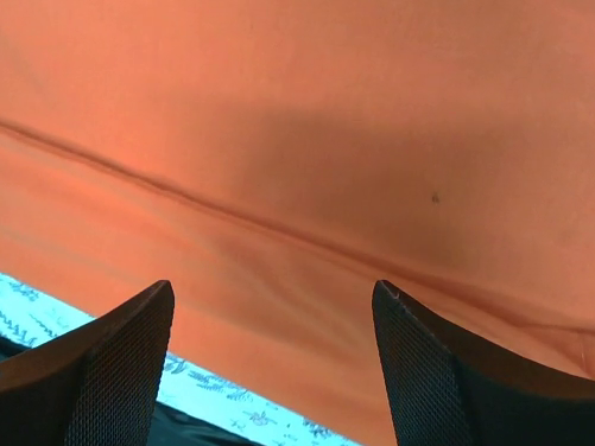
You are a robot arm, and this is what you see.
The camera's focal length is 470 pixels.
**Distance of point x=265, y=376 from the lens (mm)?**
230mm from the camera.

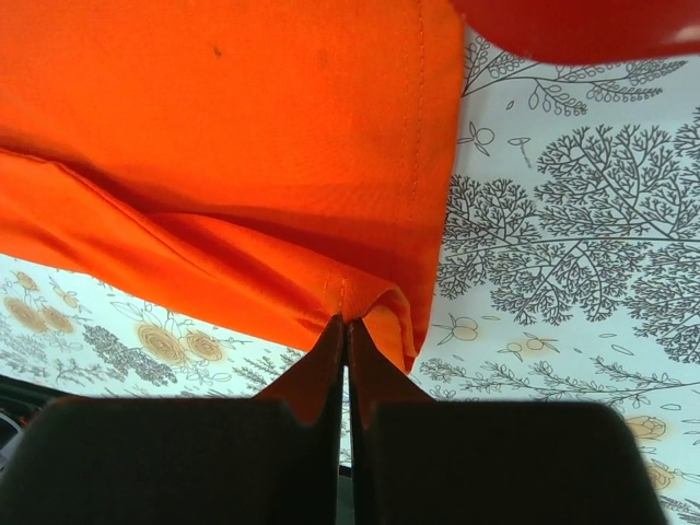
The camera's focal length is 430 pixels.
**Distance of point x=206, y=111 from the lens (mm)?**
168mm from the camera.

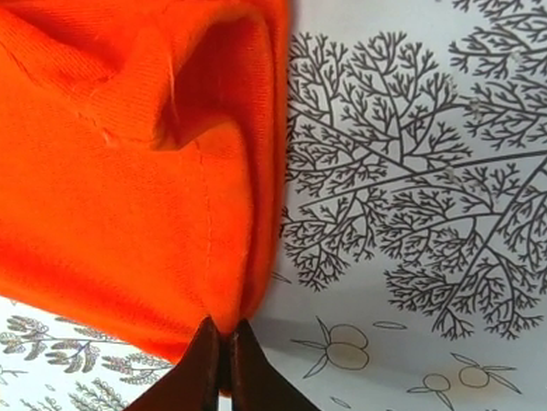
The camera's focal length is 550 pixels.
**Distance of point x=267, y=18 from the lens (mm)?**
106mm from the camera.

